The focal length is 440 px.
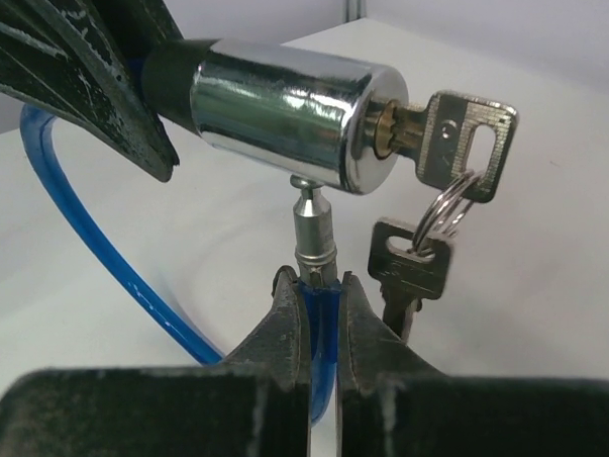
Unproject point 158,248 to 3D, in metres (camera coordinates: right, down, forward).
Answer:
(-0.119, 0.016, 0.362)

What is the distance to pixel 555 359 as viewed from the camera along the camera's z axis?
26.4 cm

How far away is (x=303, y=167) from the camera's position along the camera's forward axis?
0.289 feet

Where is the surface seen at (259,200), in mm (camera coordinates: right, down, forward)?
(-41, -25, 400)

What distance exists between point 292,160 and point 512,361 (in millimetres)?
242

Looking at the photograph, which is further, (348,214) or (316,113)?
(348,214)

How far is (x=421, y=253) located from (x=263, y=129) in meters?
0.042

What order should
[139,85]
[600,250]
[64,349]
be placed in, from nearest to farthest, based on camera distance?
[139,85], [64,349], [600,250]

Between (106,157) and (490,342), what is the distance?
40.9 cm

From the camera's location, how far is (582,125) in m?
0.464

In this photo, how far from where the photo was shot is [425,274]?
94mm

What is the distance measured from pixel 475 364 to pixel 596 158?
28.7 centimetres

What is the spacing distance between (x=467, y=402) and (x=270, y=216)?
0.354m

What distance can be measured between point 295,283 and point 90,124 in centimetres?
7.4

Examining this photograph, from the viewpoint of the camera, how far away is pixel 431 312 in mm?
297

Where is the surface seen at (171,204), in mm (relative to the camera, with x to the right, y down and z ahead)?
(-120, -21, 403)

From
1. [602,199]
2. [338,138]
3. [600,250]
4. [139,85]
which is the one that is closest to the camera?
[338,138]

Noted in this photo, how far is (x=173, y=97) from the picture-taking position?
10.1 centimetres

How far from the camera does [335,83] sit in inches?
3.17

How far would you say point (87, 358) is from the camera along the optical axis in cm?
29.0

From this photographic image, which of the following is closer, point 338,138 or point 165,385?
point 165,385

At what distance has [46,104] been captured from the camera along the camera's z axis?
12.7cm

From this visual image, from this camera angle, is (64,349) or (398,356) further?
(64,349)
